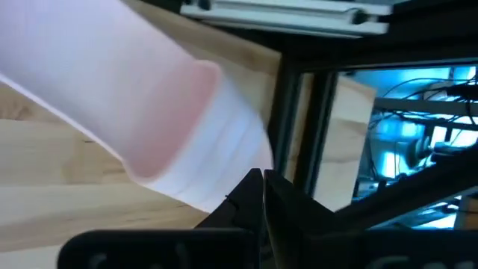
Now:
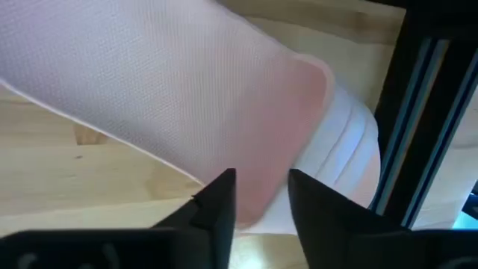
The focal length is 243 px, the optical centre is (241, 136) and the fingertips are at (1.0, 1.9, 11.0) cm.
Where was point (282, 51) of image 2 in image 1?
[187, 58]
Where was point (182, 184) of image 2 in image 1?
[101, 170]
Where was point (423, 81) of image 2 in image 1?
[298, 104]
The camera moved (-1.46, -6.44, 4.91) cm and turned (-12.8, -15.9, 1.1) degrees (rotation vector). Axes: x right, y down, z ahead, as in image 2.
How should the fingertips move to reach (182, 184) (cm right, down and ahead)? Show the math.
Same point in image 1: (101, 170)
Lens distortion: small
Corrected for the turn = (101, 170) rotated by (12.8, 15.9, -1.1) degrees = (181, 116)
Parallax in y = 116 − 184 = -68 px
Pixels from centre = 116 − 136 = -20 px
Depth = (focal length × move down − pixels from centre × move ahead) / parallax = (243 × (-6.44) − (-20) × 4.91) / (-68) = (-1564.92 − (-98.2)) / (-68) = -1466.72 / (-68) = 21.6 cm
Right of the camera = (x − centre x) × depth / focal length = (182 − 241) × 21.6 / 243 = -5.2 cm
Down from the camera = (y − centre y) × depth / focal length = (184 − 136) × 21.6 / 243 = 4.3 cm
Offset = (right, down, depth) − fingertips = (-5.2, 4.3, 21.6) − (1.0, 1.9, 11.0) = (-6.2, 2.4, 10.6) cm
Would the fingertips close on that exact spot? no
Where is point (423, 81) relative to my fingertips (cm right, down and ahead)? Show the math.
Same point in image 1: (298, 104)
Lens distortion: small
Corrected for the turn = (298, 104) rotated by (12.8, 15.9, -1.1) degrees = (382, 36)
Parallax in y = 36 − 81 = -45 px
Pixels from centre = 36 − 136 = -100 px
Depth = (focal length × move down − pixels from centre × move ahead) / parallax = (243 × (-6.44) − (-100) × 4.91) / (-45) = (-1564.92 − (-491)) / (-45) = -1073.92 / (-45) = 23.9 cm
Right of the camera ≈ 18.3 cm
Down from the camera ≈ -5.5 cm
Offset = (right, down, depth) − fingertips = (18.3, -5.5, 23.9) − (1.0, 1.9, 11.0) = (17.3, -7.4, 12.9) cm
Would the fingertips close on that exact spot? no
